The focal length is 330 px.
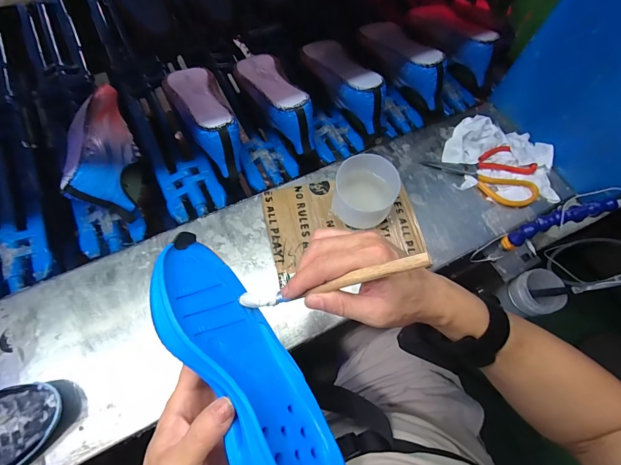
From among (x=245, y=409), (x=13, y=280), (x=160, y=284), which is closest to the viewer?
(x=245, y=409)

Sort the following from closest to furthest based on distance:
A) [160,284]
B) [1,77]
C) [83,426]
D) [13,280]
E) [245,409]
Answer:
1. [245,409]
2. [160,284]
3. [83,426]
4. [13,280]
5. [1,77]

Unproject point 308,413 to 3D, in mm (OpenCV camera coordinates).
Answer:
(-1, 154, 281)

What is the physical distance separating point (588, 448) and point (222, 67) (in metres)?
0.819

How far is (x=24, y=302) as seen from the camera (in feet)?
1.490

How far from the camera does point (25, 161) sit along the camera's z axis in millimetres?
589

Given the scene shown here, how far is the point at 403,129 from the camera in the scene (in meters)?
0.657

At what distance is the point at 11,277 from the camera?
496 millimetres

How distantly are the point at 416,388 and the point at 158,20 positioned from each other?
912mm

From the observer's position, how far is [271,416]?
26.1 centimetres

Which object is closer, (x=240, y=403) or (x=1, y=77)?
(x=240, y=403)

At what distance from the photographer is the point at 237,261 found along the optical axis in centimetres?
48.9

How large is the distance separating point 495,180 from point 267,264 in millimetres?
426

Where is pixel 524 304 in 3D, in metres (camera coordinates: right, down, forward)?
(0.372, 0.125, 0.564)

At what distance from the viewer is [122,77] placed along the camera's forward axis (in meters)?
0.667

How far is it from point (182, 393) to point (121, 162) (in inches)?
15.53

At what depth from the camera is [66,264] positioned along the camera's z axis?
516 mm

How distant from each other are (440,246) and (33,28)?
0.984 m

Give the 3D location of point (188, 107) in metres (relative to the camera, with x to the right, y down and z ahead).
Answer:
(-0.198, -0.204, 0.533)

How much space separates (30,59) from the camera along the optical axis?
2.280 ft

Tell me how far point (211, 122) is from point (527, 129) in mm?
582

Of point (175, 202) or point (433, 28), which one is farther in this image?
point (433, 28)

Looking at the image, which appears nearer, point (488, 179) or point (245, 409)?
point (245, 409)
